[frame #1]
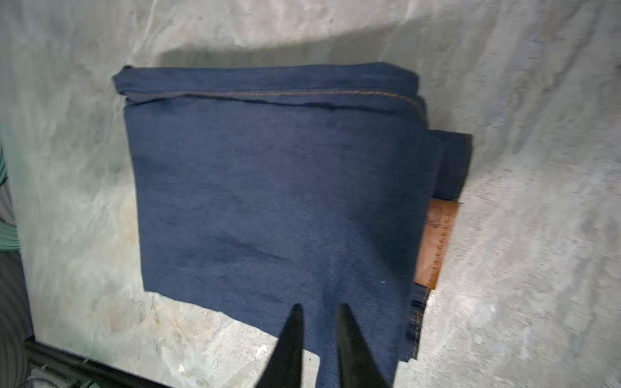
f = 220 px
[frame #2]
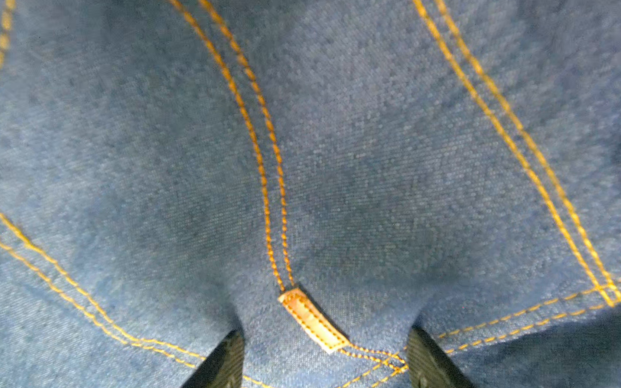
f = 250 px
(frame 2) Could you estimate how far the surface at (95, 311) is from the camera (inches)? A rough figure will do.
Around 4 inches.
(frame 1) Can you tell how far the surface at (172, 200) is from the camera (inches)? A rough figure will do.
It's roughly 9 inches from the lens.
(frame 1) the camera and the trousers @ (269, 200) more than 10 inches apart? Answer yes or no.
No.
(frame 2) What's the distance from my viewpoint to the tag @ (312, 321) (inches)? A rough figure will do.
That's 4 inches.
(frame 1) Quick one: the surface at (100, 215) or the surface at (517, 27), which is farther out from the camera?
Farther: the surface at (100, 215)
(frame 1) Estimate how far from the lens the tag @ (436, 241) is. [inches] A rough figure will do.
Around 6 inches.
